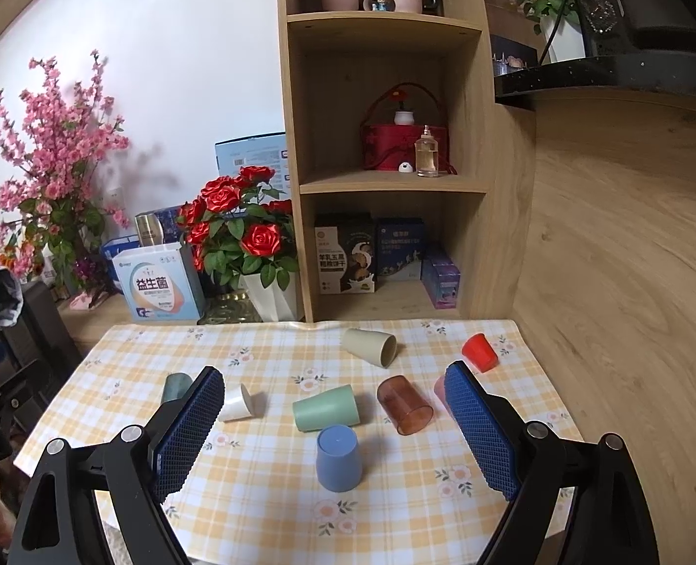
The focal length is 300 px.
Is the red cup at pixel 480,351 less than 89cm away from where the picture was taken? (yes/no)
Yes.
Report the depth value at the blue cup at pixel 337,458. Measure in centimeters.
33.9cm.
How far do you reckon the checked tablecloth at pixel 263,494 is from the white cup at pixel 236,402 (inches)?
Roughly 6.7in in a straight line.
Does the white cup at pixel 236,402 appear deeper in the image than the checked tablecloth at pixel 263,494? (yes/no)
Yes.
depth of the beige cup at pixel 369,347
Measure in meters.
I'd estimate 0.609m.
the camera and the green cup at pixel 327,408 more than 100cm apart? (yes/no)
No.
